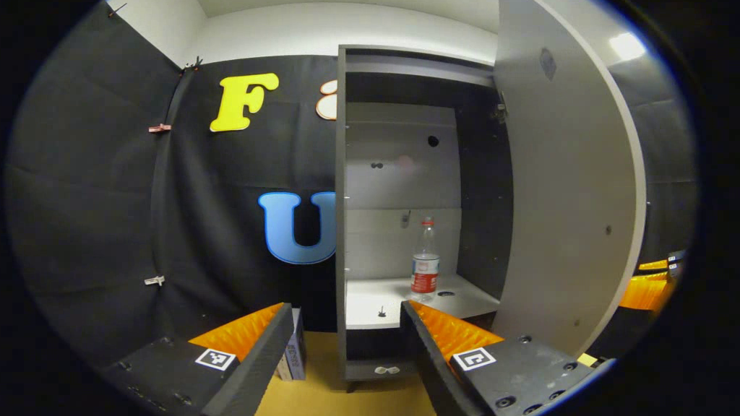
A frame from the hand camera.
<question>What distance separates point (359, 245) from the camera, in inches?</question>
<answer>25.7</answer>
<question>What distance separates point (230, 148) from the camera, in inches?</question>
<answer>29.1</answer>
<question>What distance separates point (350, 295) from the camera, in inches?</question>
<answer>21.2</answer>
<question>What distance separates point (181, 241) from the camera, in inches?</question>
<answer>27.0</answer>
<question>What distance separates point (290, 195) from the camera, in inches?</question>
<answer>30.8</answer>
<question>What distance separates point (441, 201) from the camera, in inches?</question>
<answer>26.7</answer>
